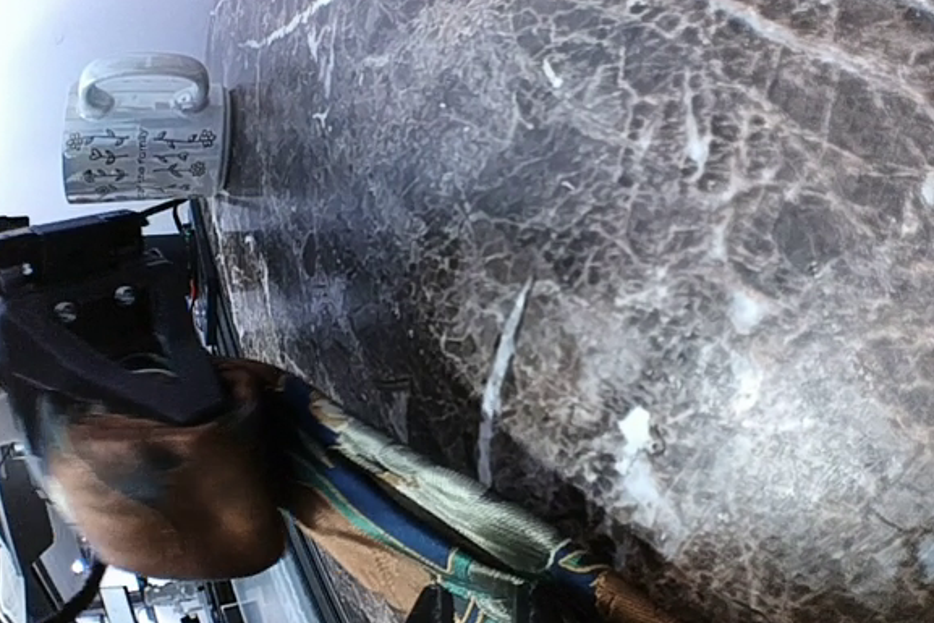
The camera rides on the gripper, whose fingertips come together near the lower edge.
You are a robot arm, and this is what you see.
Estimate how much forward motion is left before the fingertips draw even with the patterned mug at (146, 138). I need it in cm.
26.3 cm
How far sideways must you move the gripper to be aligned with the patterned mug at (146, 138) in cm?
left: 22.1 cm
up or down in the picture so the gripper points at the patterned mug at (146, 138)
up
